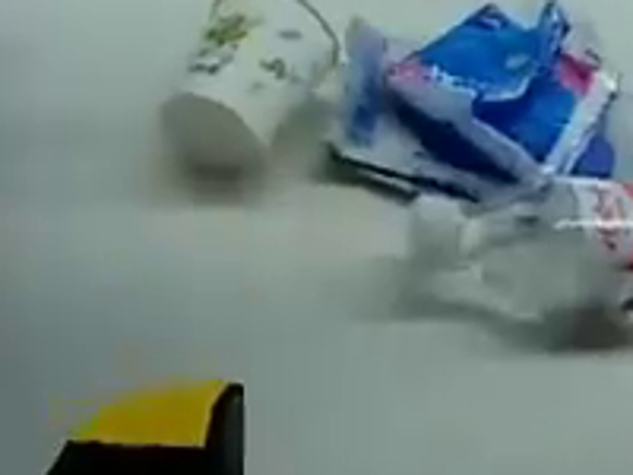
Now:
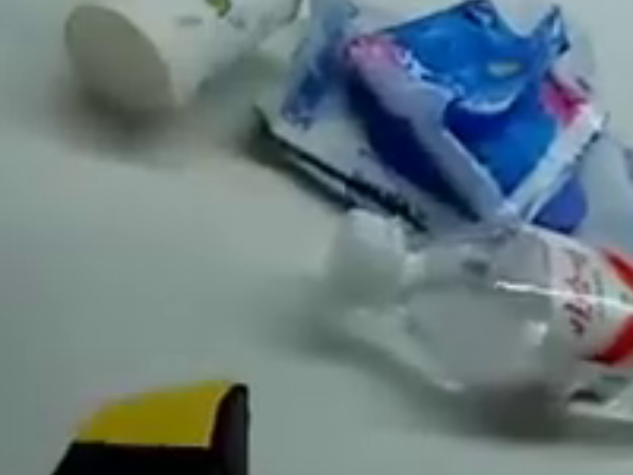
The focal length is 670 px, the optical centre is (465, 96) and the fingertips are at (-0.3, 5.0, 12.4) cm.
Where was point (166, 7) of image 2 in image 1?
[235, 82]
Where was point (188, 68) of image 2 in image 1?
[264, 123]
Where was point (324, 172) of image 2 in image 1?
[390, 177]
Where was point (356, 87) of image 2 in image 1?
[399, 105]
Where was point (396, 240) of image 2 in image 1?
[458, 214]
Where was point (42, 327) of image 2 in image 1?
[195, 343]
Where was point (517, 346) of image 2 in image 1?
[567, 273]
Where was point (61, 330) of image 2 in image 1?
[210, 342]
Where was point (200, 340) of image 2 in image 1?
[317, 327]
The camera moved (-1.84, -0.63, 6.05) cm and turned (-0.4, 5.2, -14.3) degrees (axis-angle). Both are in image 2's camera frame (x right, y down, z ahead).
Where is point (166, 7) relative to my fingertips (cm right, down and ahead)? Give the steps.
Same point in image 1: (235, 82)
Lens distortion: too large to triangulate
Depth by eye ≈ 20.8 cm
Right of the camera ≈ -10.0 cm
Down from the camera ≈ -3.0 cm
Offset = (right, down, depth) - fingertips = (-10.0, -3.0, 20.8) - (-0.3, 5.0, 12.4) = (-9.7, -8.0, 8.4) cm
Between the fingers? no
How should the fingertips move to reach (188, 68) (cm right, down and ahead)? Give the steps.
Same point in image 1: (264, 123)
Lens distortion: too large to triangulate
Depth by eye ≈ 21.4 cm
Right of the camera ≈ -9.4 cm
Down from the camera ≈ -0.9 cm
Offset = (right, down, depth) - fingertips = (-9.4, -0.9, 21.4) - (-0.3, 5.0, 12.4) = (-9.1, -5.9, 9.0) cm
Between the fingers? no
